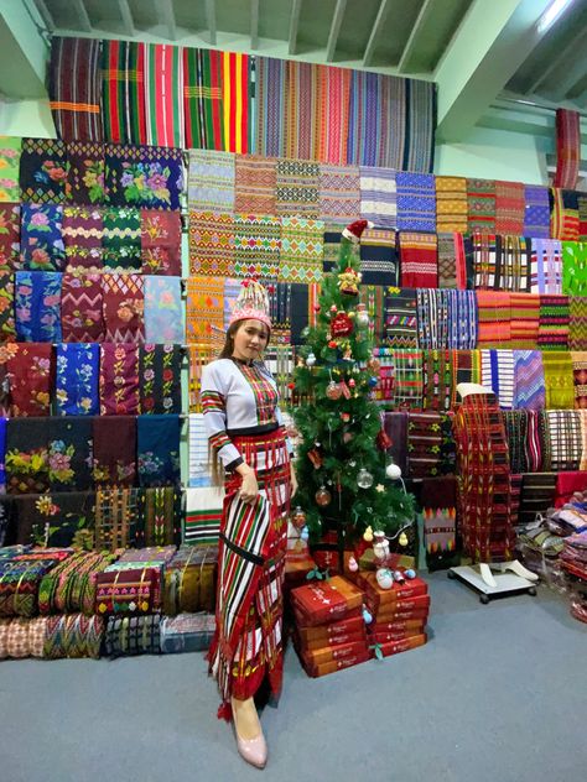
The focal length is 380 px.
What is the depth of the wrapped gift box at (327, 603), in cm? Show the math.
Endpoints: (293, 608), (361, 592)
Real size ≈ 34.0 cm
Size in the image = √((361 - 293)² + (608 - 592)²) = 70 px
Distance from the camera = focal length × real size / size in the image = 380 × 34.0 / 70 = 184.6 cm
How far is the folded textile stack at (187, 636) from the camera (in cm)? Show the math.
Endpoints: (160, 631), (214, 631)
Real size ≈ 27.4 cm
Size in the image = 214 - 160 = 54 px
Distance from the camera = focal length × real size / size in the image = 380 × 27.4 / 54 = 192.8 cm
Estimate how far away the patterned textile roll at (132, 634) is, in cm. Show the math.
Endpoints: (103, 636), (160, 636)
Real size ≈ 28.5 cm
Size in the image = 160 - 103 = 57 px
Distance from the camera = focal length × real size / size in the image = 380 × 28.5 / 57 = 190.0 cm
